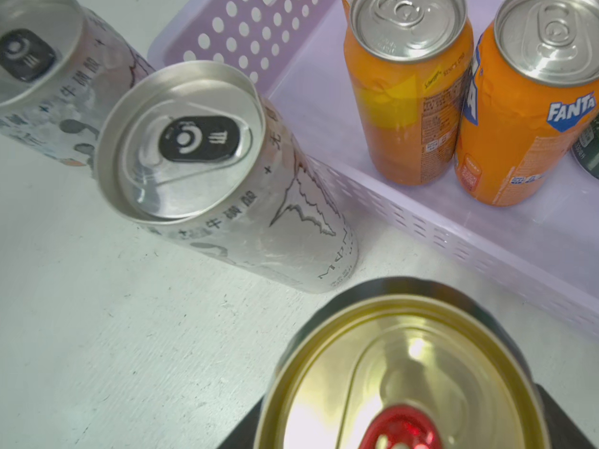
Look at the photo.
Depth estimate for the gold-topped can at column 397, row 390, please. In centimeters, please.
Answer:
about 6.4cm
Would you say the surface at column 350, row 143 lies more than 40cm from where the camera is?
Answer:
no
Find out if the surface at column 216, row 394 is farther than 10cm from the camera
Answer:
yes
